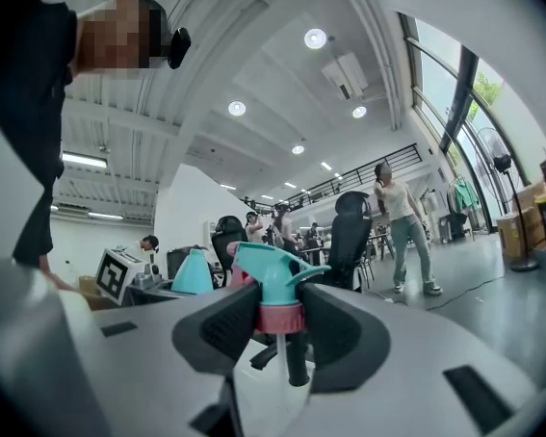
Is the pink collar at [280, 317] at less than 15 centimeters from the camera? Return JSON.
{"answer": true}
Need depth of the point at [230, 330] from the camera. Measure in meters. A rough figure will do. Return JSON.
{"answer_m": 0.07}
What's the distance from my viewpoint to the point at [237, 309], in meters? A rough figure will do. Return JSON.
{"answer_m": 0.08}
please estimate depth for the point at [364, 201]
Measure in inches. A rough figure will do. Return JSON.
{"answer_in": 34}
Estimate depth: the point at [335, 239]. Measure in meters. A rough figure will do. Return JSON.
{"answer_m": 0.82}
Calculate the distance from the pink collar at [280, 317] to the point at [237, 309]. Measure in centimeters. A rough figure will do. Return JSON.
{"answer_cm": 3}
